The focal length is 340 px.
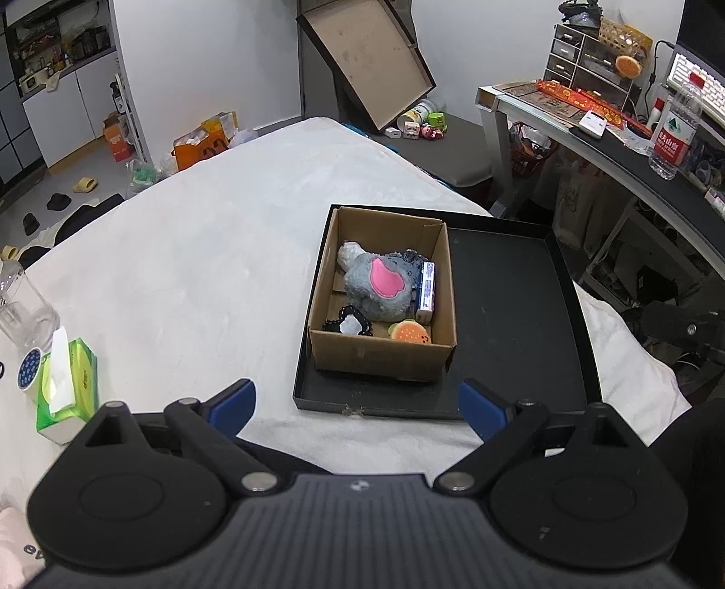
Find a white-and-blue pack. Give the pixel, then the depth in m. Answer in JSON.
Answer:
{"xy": [426, 290], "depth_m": 0.429}

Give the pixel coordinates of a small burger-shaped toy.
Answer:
(410,332)

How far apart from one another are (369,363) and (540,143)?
2.799 ft

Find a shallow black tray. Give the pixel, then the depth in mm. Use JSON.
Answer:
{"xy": [512, 317], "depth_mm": 477}

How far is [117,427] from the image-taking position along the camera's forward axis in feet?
0.243

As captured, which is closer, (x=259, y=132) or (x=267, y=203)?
(x=267, y=203)

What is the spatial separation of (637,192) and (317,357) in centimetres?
55.0

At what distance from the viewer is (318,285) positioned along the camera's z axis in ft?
1.237

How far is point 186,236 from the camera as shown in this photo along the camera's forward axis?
57.7 cm

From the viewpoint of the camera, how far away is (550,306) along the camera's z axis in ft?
1.616

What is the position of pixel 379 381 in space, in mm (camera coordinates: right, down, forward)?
(27, 100, 417)

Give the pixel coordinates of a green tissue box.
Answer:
(67, 384)

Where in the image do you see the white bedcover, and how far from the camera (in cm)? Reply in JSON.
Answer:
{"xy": [204, 253], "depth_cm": 54.7}

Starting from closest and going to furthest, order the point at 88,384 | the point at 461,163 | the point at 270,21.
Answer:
1. the point at 88,384
2. the point at 461,163
3. the point at 270,21

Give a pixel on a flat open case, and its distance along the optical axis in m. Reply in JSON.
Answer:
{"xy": [366, 59], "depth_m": 0.800}

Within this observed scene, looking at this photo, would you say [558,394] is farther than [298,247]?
No

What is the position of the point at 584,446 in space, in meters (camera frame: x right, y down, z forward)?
(0.054, 0.035, 0.062)

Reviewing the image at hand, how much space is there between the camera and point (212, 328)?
45.5cm

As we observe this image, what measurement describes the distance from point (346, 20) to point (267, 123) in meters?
1.090

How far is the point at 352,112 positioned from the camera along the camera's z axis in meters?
0.857

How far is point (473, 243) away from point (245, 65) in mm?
1583

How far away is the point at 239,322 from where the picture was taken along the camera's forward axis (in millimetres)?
463

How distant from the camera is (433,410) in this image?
1.288 feet
